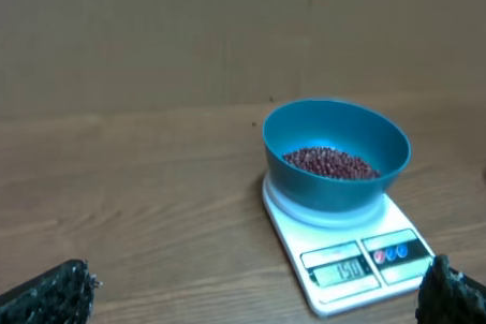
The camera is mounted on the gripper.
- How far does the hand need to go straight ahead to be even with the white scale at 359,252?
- 21.7 cm.
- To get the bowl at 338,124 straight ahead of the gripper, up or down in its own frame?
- Down.
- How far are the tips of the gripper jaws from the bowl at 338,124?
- 39.9 cm.
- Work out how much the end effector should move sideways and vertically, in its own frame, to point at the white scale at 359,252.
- Right 10.4 cm / down 18.1 cm.
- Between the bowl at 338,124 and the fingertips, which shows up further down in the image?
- The fingertips.
